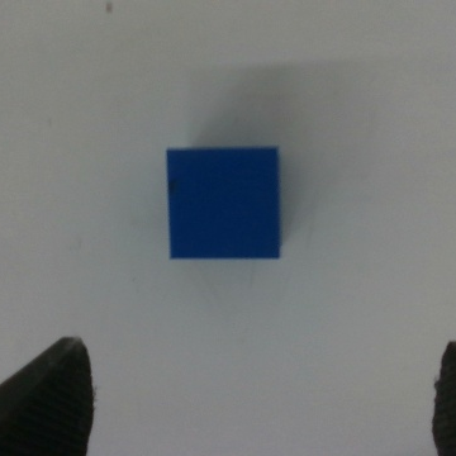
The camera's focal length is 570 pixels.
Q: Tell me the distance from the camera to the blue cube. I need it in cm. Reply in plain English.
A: Looks like 26.3 centimeters.
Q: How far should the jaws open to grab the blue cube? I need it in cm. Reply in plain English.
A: I'd estimate 5.2 centimeters.
